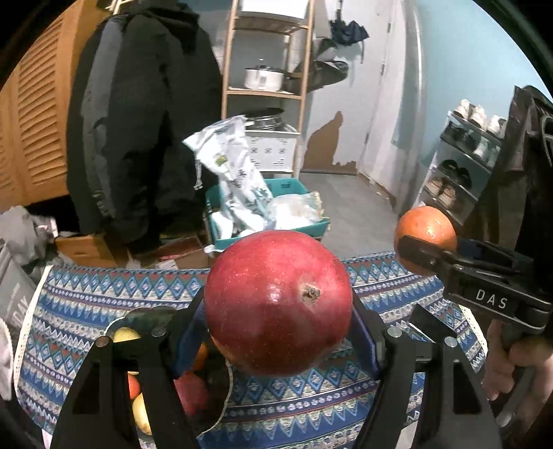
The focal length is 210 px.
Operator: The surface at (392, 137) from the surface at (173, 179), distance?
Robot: 66.4 inches
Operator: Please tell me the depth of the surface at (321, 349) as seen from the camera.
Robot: 2.8 inches
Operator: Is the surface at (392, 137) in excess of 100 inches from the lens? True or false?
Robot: False
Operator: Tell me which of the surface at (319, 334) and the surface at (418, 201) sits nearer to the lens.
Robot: The surface at (319, 334)
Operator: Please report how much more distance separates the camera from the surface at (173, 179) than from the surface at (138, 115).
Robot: 7.9 inches
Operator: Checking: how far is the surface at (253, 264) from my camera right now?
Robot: 3.0 inches
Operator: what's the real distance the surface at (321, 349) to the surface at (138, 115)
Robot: 22.6 inches
